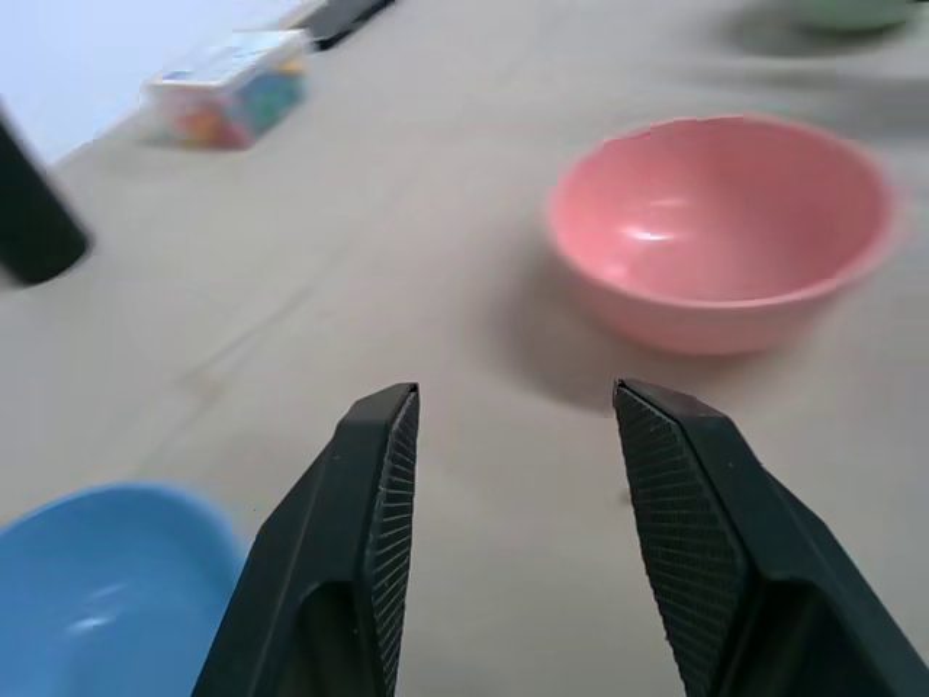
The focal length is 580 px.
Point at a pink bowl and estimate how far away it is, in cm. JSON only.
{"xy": [719, 224], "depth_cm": 28.6}
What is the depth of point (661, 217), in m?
0.30
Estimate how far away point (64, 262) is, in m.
0.44
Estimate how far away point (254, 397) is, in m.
0.30
